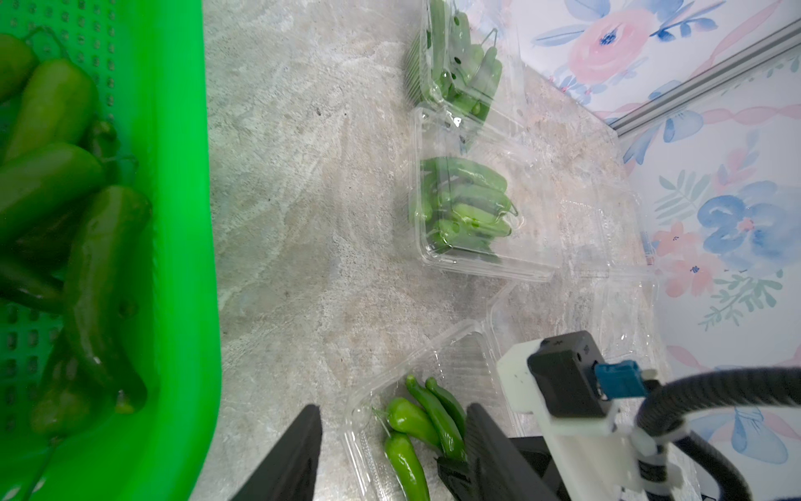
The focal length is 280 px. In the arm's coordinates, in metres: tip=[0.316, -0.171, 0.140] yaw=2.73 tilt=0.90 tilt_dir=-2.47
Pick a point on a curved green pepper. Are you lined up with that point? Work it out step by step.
Curved green pepper: pixel (118, 213)
Where the gripper would land if it went straight down: (304, 379)
Offset right in the image ≈ -0.103 m
Offset up in the image ≈ 0.076 m
Image right, in the arm's axes = (cos(yaw), sin(yaw)) = (cos(2.73), sin(2.73)) = (-0.916, 0.400)
Image up, in the arm's axes = (-sin(yaw), cos(yaw)) = (-0.400, -0.916)
Move = offset right · image right + offset up · image up = -0.103 · (-0.916, 0.400) + 0.076 · (-0.400, -0.916) = (0.064, -0.111) m
New position = tip + move = (0.316, -0.171) + (0.064, -0.111) = (0.380, -0.282) m
Length of the move = √(0.064² + (-0.111)²) = 0.128 m
Lined up (within 0.02 m)? 0.128 ≥ 0.02, so no
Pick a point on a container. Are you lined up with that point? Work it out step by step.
Container: pixel (460, 176)
Where the gripper would land if it went straight down: (304, 379)
Offset right in the image ≈ 0.123 m
Offset up in the image ≈ 0.167 m
Image right, in the arm's axes = (cos(yaw), sin(yaw)) = (cos(2.73), sin(2.73)) = (-0.916, 0.400)
Image up, in the arm's axes = (-sin(yaw), cos(yaw)) = (-0.400, -0.916)
Move = offset right · image right + offset up · image up = 0.123 · (-0.916, 0.400) + 0.167 · (-0.400, -0.916) = (-0.179, -0.104) m
New position = tip + move = (0.316, -0.171) + (-0.179, -0.104) = (0.137, -0.275) m
Length of the move = √((-0.179)² + (-0.104)²) = 0.207 m
Lined up (within 0.02 m)? 0.207 ≥ 0.02, so no
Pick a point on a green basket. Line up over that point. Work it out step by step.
Green basket: pixel (118, 32)
Where the gripper would land if it went straight down: (304, 379)
Offset right in the image ≈ -0.139 m
Offset up in the image ≈ 0.203 m
Image right, in the arm's axes = (cos(yaw), sin(yaw)) = (cos(2.73), sin(2.73)) = (-0.916, 0.400)
Image up, in the arm's axes = (-sin(yaw), cos(yaw)) = (-0.400, -0.916)
Move = offset right · image right + offset up · image up = -0.139 · (-0.916, 0.400) + 0.203 · (-0.400, -0.916) = (0.046, -0.242) m
New position = tip + move = (0.316, -0.171) + (0.046, -0.242) = (0.362, -0.413) m
Length of the move = √(0.046² + (-0.242)²) = 0.246 m
Lined up before the move (within 0.02 m)? 0.246 ≥ 0.02, so no
